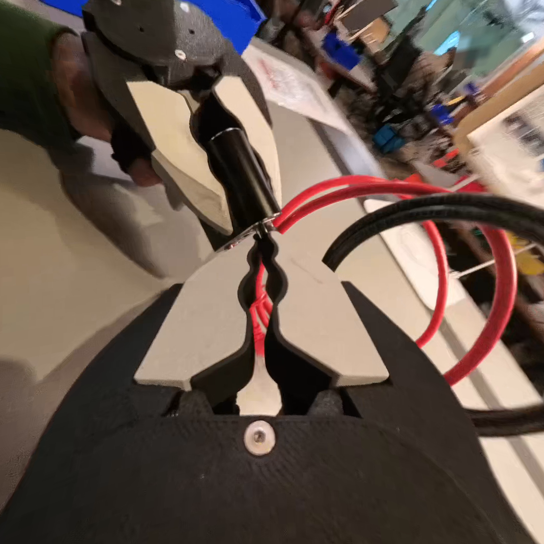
Quick one: depth of the surface at (254, 161), in cm?
13.7 centimeters

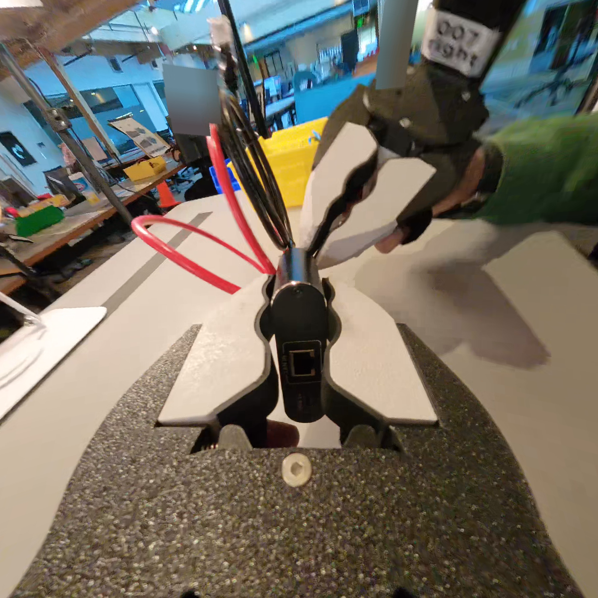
Quick one: depth of the surface at (94, 20), in cm?
465.0 centimeters

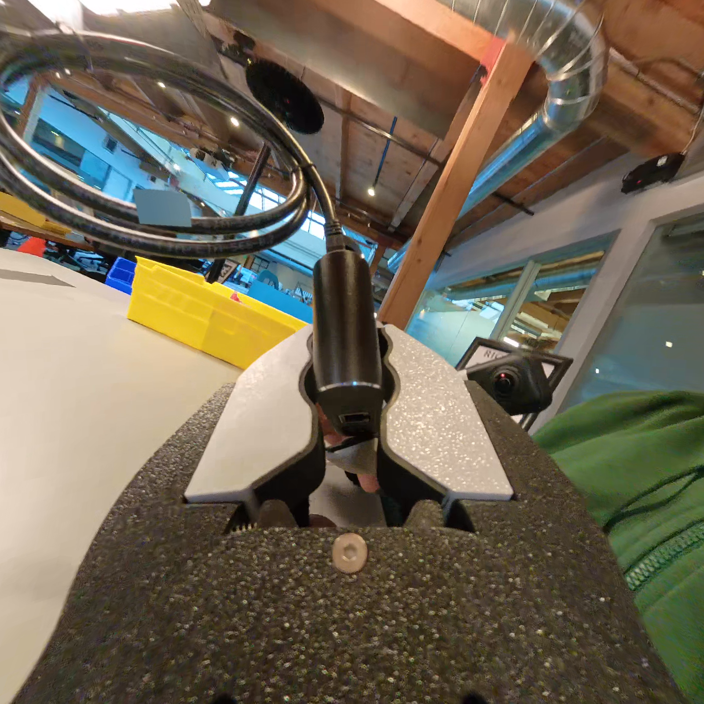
Quick one: depth of the surface at (23, 593), in cm?
11.5 centimeters

